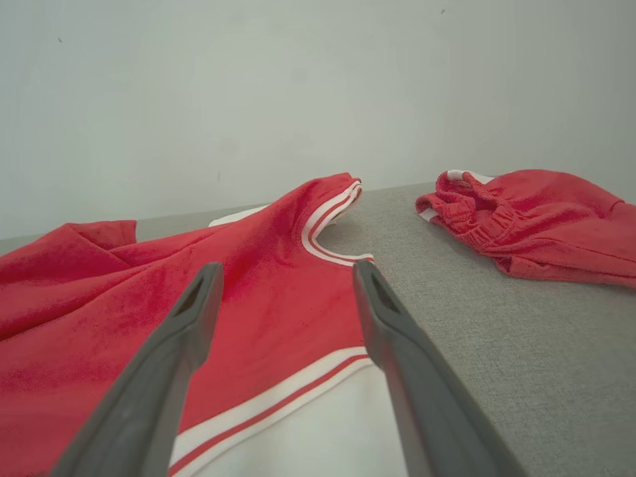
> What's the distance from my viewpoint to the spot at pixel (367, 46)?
52.2 cm
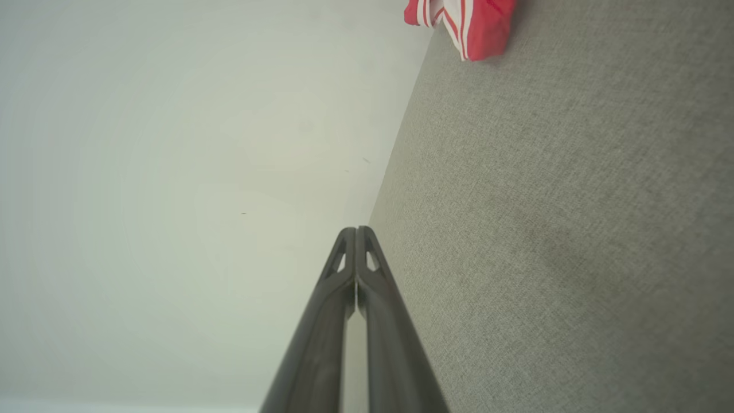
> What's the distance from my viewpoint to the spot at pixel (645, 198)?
11.5 cm
